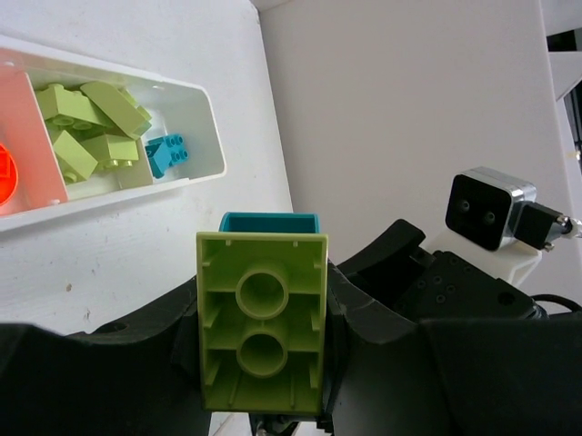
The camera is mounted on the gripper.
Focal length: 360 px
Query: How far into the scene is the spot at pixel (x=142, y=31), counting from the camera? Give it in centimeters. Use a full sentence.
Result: The camera is separated from the spot at pixel (x=142, y=31) by 39.2 centimeters.
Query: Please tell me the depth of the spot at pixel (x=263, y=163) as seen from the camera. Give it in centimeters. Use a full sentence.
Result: Measured from the camera, the spot at pixel (x=263, y=163) is 67.3 centimeters away.
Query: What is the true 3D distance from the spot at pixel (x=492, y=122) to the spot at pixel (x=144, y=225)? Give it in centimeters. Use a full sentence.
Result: The segment joining the spot at pixel (x=492, y=122) and the spot at pixel (x=144, y=225) has a length of 67.8 centimeters.
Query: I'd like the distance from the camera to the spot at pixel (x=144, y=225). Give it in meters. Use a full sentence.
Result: The spot at pixel (x=144, y=225) appears at a camera distance of 0.348 meters.
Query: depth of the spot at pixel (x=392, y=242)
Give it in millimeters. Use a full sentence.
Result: Seen from the camera, the spot at pixel (x=392, y=242) lies at a depth of 226 millimeters.
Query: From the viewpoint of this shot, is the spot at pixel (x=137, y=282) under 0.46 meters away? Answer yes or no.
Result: Yes.
